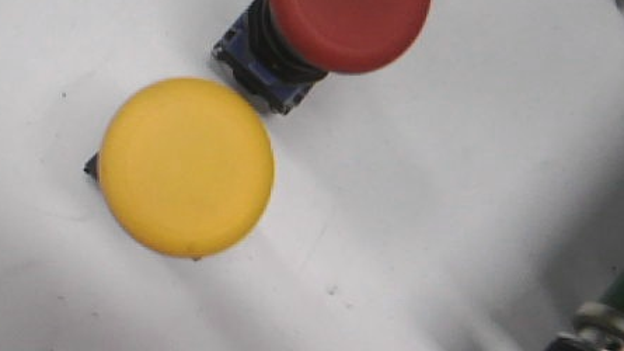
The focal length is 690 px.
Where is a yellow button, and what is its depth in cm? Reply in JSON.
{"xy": [184, 156], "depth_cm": 14.7}
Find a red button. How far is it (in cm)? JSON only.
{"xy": [349, 6], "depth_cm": 15.2}
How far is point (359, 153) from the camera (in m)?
0.23
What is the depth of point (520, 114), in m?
0.25
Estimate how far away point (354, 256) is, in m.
0.24
